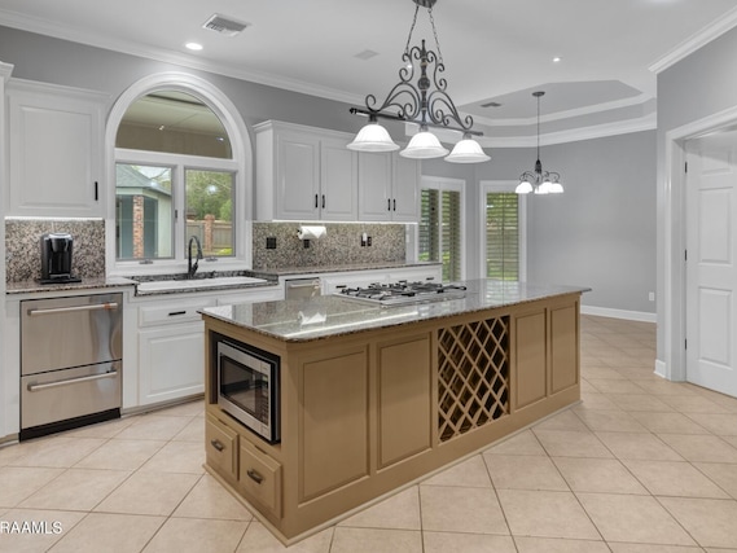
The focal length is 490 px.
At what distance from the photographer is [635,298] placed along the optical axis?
23.3 ft

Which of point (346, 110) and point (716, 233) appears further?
point (346, 110)

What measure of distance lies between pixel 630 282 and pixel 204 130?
241 inches

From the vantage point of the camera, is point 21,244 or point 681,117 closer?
point 21,244

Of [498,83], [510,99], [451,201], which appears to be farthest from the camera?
[451,201]

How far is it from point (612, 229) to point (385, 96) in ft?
13.2

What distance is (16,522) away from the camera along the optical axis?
2.20 metres

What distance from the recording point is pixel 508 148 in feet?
26.1

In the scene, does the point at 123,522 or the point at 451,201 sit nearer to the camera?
the point at 123,522

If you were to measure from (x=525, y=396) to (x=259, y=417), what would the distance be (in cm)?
184

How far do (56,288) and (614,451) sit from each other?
3.64 meters

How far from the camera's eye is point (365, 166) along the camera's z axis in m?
5.31

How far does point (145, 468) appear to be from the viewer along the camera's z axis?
272 cm

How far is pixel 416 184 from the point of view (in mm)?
5894

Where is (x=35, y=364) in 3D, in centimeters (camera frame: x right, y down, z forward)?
(-212, 56, 305)

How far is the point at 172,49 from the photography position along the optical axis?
4.10m

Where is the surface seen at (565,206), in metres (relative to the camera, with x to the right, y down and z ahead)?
(3.10, -1.10, 7.70)

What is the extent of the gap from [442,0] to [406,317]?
2.28m

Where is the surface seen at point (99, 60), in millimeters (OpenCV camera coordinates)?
(-2143, -1720, 3826)

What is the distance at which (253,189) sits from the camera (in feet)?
15.6

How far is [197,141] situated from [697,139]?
439 cm

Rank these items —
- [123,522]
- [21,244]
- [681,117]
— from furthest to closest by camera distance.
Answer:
[681,117], [21,244], [123,522]

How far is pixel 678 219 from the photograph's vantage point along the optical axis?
4338mm
